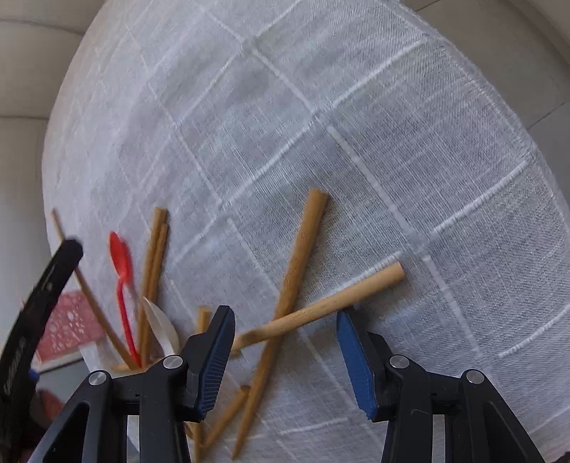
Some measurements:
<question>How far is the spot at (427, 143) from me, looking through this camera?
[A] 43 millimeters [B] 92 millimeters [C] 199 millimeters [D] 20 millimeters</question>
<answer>[B] 92 millimeters</answer>
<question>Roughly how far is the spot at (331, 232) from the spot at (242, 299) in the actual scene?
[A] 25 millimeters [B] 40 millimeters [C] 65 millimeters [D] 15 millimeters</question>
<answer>[C] 65 millimeters</answer>
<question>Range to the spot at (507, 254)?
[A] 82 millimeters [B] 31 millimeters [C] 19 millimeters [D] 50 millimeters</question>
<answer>[A] 82 millimeters</answer>
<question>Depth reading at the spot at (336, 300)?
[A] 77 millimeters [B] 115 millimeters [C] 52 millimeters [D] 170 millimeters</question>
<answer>[B] 115 millimeters</answer>
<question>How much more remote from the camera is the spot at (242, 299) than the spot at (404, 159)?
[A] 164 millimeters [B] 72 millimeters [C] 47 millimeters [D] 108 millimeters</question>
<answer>[C] 47 millimeters</answer>
